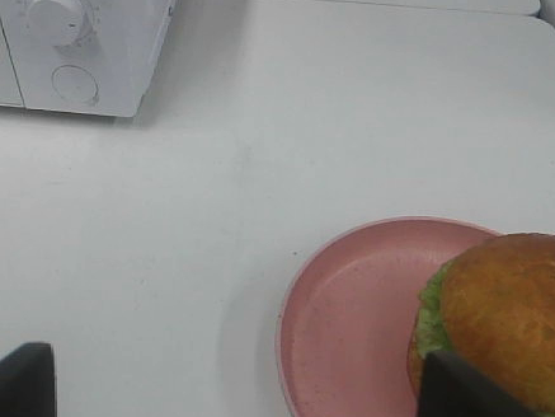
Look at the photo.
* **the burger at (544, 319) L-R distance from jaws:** 14.3 cm right
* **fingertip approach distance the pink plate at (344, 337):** 23.7 cm
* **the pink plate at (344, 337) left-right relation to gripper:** Right
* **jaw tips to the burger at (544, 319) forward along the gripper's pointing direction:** 15.9 cm
